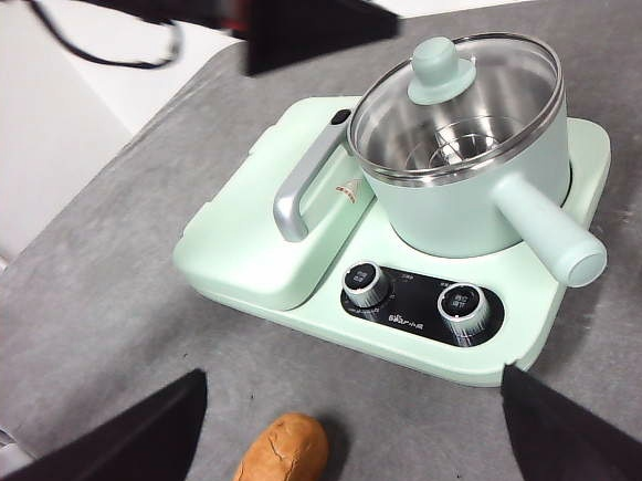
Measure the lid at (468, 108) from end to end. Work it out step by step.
True size ≈ 15.5 cm
Opposite edges: (352, 117), (561, 102)
Apparent size = √((561 − 352)² + (117 − 102)²) = 210 px
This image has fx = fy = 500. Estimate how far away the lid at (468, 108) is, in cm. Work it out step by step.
Depth = focal length × true size ÷ apparent size = 500 × 15.5 ÷ 210 = 36.9 cm
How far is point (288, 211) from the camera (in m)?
0.408
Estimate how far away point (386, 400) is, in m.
0.398
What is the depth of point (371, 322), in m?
0.382
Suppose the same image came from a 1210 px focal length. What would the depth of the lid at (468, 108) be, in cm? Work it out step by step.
Depth = focal length × true size ÷ apparent size = 1210 × 15.5 ÷ 210 = 89.3 cm
